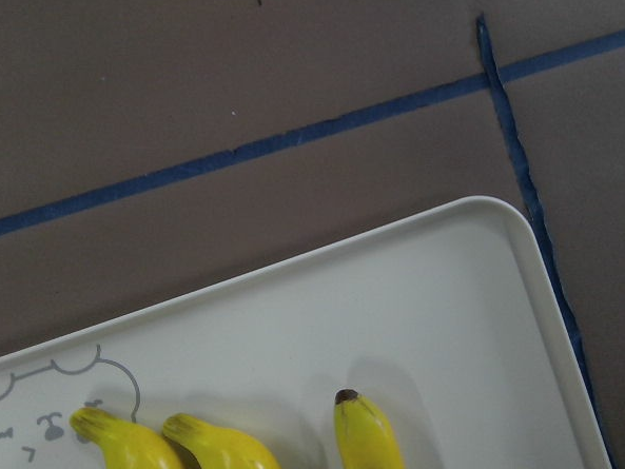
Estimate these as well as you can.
the spot at x=154, y=266 depth from viewpoint ... 29.8 centimeters
measured depth of the spot at x=385, y=144 ... 30.0 centimeters
the spot at x=265, y=212 range from camera ... 29.9 centimeters
the spot at x=528, y=234 range from camera ... 28.4 centimeters
range to the spot at x=30, y=80 ... 30.2 centimeters
the spot at x=198, y=179 depth estimate ... 30.0 centimeters
